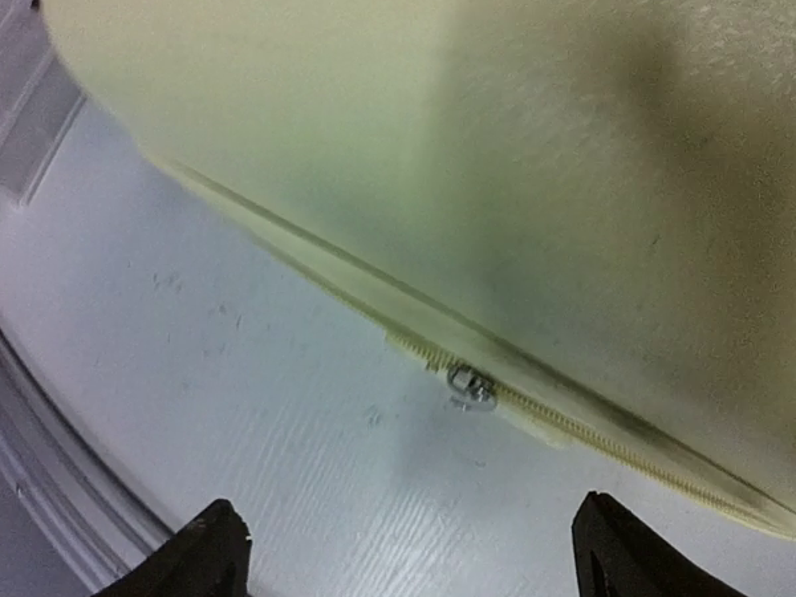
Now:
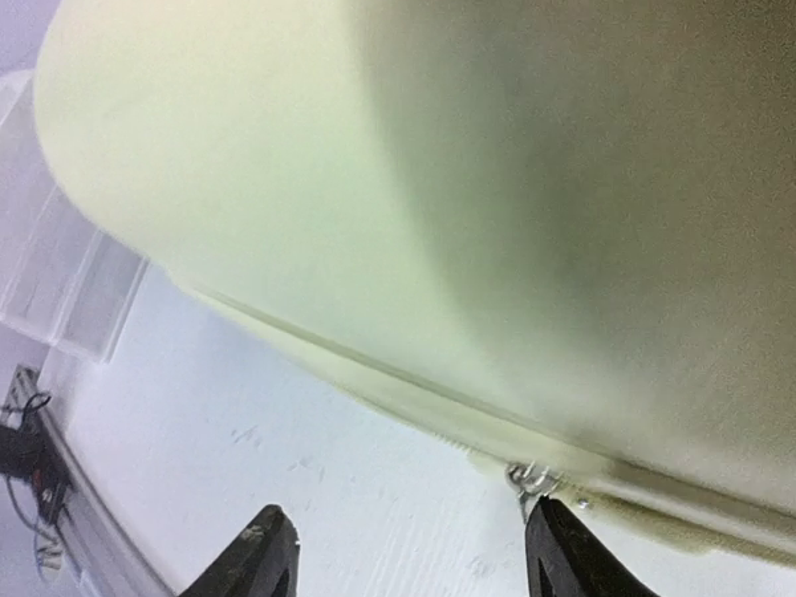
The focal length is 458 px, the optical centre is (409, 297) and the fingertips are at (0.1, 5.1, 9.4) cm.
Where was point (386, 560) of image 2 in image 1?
[291, 403]
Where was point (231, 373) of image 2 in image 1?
[159, 220]
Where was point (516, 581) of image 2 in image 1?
[404, 431]
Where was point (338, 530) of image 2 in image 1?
[249, 373]
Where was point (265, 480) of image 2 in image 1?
[183, 324]
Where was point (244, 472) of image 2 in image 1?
[163, 316]
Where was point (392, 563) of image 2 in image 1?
[296, 406]
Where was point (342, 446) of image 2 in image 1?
[261, 296]
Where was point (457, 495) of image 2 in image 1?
[360, 349]
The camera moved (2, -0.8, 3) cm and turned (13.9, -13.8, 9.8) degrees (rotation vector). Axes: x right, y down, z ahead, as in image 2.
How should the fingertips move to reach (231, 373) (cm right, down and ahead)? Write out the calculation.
Same point in image 1: (159, 220)
Lens distortion: too large to triangulate
Depth by eye ≈ 31.9 cm
Right of the camera ≈ -13.2 cm
Down from the camera ≈ 5.6 cm
Offset = (right, down, depth) - fingertips = (-13.2, 5.6, 31.9) - (0.1, 5.1, 9.4) = (-13.3, 0.5, 22.5) cm
Would closing now pinch that exact spot? no
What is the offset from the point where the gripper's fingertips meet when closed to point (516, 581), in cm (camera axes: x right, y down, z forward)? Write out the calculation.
Same point in image 1: (404, 431)
Lens distortion: too large to triangulate
Depth by eye ≈ 17.9 cm
Right of the camera ≈ 4.9 cm
Down from the camera ≈ 13.1 cm
Offset = (right, down, depth) - fingertips = (4.9, 13.1, 17.9) - (0.1, 5.1, 9.4) = (4.8, 8.0, 8.5) cm
Would closing now pinch that exact spot? no
